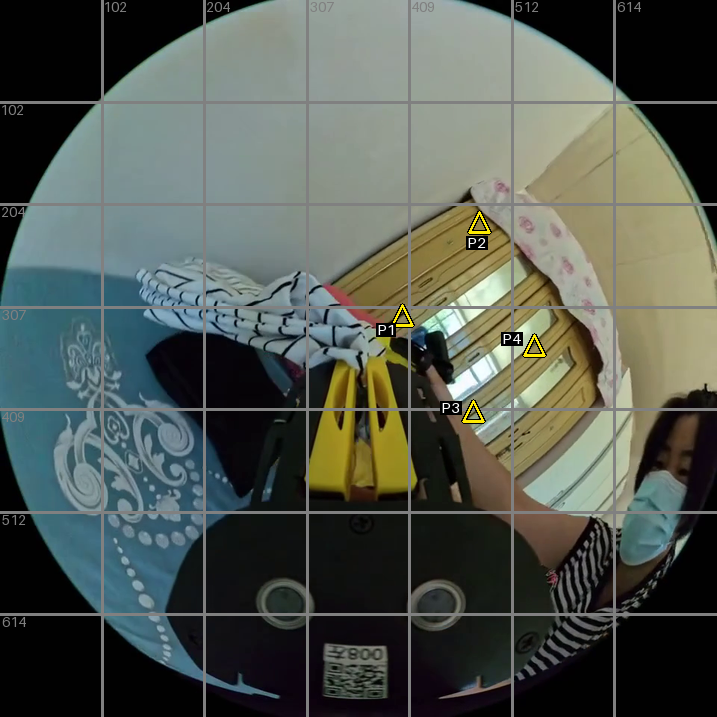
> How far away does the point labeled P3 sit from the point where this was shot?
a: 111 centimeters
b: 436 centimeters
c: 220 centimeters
a
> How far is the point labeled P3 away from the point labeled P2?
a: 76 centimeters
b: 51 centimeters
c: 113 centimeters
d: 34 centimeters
c
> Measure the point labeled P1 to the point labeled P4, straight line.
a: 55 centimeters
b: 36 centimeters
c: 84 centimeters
c
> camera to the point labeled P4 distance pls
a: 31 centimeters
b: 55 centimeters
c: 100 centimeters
c
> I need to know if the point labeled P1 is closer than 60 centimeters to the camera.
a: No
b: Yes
a
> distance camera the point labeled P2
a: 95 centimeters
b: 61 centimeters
a
